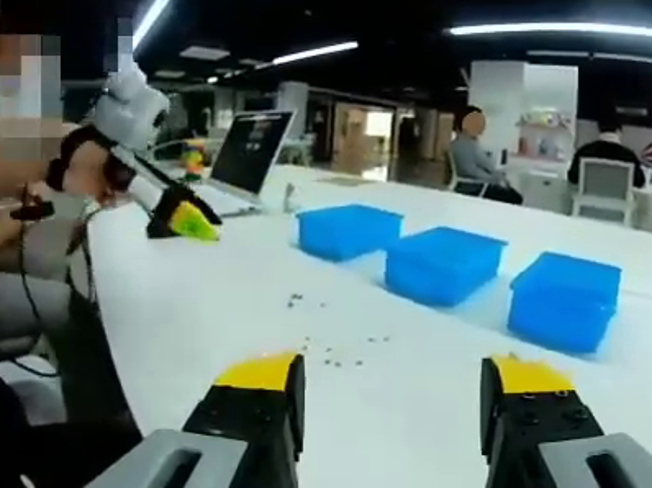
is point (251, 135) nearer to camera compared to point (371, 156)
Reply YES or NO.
YES

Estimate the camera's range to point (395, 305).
~0.404 m

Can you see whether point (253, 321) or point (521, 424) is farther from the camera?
point (253, 321)

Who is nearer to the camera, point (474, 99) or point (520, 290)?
point (520, 290)

